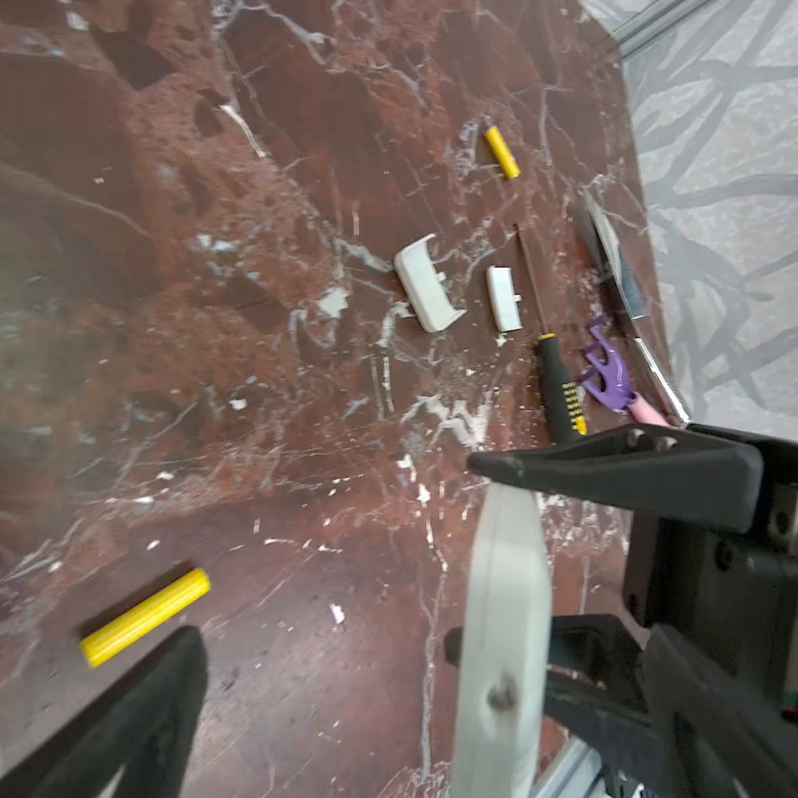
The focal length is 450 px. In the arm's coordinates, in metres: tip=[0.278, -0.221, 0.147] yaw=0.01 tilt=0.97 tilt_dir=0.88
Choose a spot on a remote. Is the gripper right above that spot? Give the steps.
Remote: pixel (509, 623)
Going straight down, the gripper lands at: (421, 656)
Error right in the image: about 0.004 m
Error up in the image: about 0.009 m
Image right, in the arm's axes = (cos(yaw), sin(yaw)) = (cos(0.01), sin(0.01)) = (1.000, 0.010)
Image up, in the arm's axes = (-sin(yaw), cos(yaw)) = (-0.010, 1.000)
Move = error right * image right + error up * image up = 0.004 * (1.000, 0.010) + 0.009 * (-0.010, 1.000) = (0.004, 0.009) m
Target = tip + move = (0.278, -0.221) + (0.004, 0.009) = (0.282, -0.212) m
Distance to move = sqrt(0.004^2 + 0.009^2) = 0.010 m
Lined up (within 0.02 m)? 0.010 < 0.02, so yes
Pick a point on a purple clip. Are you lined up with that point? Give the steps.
Purple clip: pixel (608, 374)
Going straight down, the gripper lands at: (421, 656)
Error right in the image: about 0.397 m
Error up in the image: about 0.156 m
Image right, in the arm's axes = (cos(yaw), sin(yaw)) = (cos(0.01), sin(0.01)) = (1.000, 0.010)
Image up, in the arm's axes = (-sin(yaw), cos(yaw)) = (-0.010, 1.000)
Move = error right * image right + error up * image up = 0.397 * (1.000, 0.010) + 0.156 * (-0.010, 1.000) = (0.395, 0.160) m
Target = tip + move = (0.278, -0.221) + (0.395, 0.160) = (0.673, -0.061) m
Distance to move = sqrt(0.395^2 + 0.160^2) = 0.426 m
Lined up (within 0.02 m)? 0.426 >= 0.02, so no
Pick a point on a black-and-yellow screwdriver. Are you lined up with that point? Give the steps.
Black-and-yellow screwdriver: pixel (558, 387)
Going straight down, the gripper lands at: (421, 656)
Error right in the image: about 0.271 m
Error up in the image: about 0.120 m
Image right, in the arm's axes = (cos(yaw), sin(yaw)) = (cos(0.01), sin(0.01)) = (1.000, 0.010)
Image up, in the arm's axes = (-sin(yaw), cos(yaw)) = (-0.010, 1.000)
Move = error right * image right + error up * image up = 0.271 * (1.000, 0.010) + 0.120 * (-0.010, 1.000) = (0.270, 0.123) m
Target = tip + move = (0.278, -0.221) + (0.270, 0.123) = (0.548, -0.098) m
Distance to move = sqrt(0.270^2 + 0.123^2) = 0.297 m
Lined up (within 0.02 m)? 0.297 >= 0.02, so no
